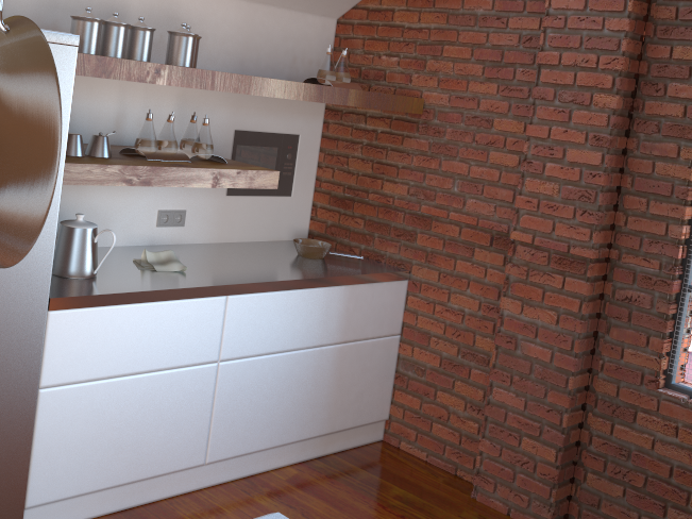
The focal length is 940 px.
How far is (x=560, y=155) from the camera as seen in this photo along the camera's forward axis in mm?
3932

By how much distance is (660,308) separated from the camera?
384 centimetres

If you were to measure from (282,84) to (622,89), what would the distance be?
1.37 m

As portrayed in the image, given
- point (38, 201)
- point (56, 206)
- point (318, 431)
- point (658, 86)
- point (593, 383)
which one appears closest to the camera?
point (38, 201)

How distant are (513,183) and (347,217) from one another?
3.34 feet

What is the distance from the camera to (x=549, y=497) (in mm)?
4067

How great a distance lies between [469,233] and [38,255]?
6.80ft

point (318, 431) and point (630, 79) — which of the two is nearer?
point (630, 79)

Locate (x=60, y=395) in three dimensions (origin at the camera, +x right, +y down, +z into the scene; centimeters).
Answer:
(-101, 47, 332)

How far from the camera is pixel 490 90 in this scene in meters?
4.30

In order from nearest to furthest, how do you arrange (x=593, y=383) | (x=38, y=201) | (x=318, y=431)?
(x=38, y=201)
(x=593, y=383)
(x=318, y=431)

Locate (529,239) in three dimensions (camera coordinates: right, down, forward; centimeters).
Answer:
(78, -9, 405)

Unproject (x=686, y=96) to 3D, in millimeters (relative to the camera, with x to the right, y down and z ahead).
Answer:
(1330, -642, 3704)

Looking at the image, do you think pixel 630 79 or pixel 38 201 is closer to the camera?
pixel 38 201

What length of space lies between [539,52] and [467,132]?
578 mm

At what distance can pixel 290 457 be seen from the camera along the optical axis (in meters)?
4.34

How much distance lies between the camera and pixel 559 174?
3941 mm

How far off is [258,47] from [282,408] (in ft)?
5.71

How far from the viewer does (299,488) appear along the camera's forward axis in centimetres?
413

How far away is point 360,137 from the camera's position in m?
4.84

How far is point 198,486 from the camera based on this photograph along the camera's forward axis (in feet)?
13.0

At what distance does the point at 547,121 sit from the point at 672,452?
4.55 ft
